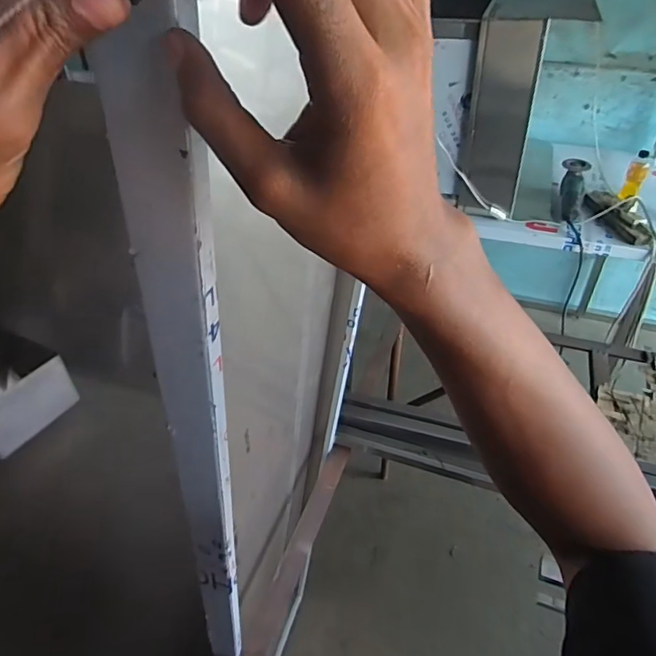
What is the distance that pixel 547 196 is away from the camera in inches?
64.85

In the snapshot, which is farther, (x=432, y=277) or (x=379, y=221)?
(x=432, y=277)

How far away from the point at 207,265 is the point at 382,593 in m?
1.66

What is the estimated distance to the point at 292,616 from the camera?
147.7 cm

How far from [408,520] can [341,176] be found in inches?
66.46

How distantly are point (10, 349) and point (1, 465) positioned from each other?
61.0 cm

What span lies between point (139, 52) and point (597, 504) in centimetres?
30.9

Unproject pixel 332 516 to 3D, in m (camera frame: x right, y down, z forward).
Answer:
(0.020, 0.649, 1.714)

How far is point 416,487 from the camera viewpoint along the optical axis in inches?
67.00

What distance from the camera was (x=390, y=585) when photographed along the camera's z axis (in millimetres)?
1634

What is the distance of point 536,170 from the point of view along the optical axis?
2018 mm

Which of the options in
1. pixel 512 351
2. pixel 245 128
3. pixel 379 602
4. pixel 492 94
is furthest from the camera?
pixel 379 602

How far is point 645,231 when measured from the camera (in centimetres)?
140.6

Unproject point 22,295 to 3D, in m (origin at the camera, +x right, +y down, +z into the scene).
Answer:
(-1.358, -0.144, 2.309)

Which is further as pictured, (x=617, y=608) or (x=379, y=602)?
(x=379, y=602)

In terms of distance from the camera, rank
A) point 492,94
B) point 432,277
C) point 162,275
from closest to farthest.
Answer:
1. point 432,277
2. point 162,275
3. point 492,94

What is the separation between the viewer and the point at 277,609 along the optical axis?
2.599 feet

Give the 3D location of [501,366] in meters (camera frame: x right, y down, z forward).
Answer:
(0.084, 0.019, 0.239)

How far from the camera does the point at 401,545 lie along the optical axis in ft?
5.47

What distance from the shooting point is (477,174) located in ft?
4.93

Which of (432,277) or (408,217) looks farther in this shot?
(432,277)

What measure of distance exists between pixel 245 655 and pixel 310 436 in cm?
37.4

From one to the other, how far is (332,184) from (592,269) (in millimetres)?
2364
